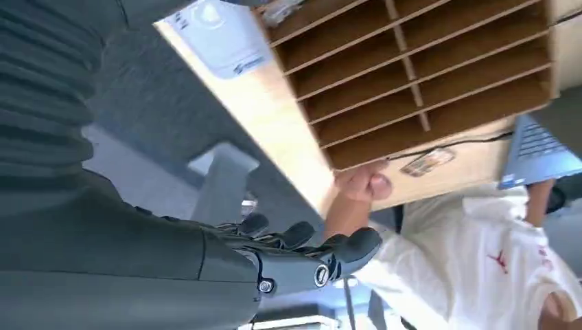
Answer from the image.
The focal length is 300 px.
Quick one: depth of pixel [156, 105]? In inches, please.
54.9
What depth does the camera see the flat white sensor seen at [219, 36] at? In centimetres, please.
29.7
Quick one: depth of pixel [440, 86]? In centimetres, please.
26.5
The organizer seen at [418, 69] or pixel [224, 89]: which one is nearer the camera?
organizer seen at [418, 69]
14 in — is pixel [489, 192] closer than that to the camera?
No.
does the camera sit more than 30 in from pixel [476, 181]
No.
